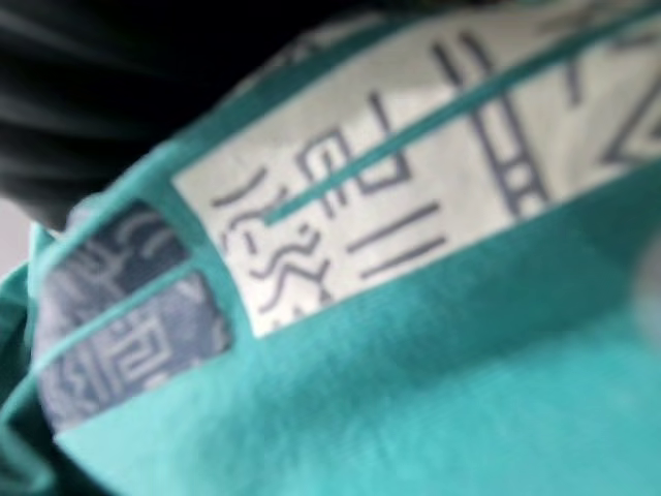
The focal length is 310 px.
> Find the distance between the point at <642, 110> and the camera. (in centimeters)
Approx. 4.2 centimeters.
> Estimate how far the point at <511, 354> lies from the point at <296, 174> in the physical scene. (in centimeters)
Approx. 4.5 centimeters.
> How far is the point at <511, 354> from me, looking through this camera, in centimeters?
Approx. 4.7 centimeters.
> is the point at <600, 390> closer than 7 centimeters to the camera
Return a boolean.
True
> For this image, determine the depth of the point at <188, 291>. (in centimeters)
Approx. 6.4 centimeters.
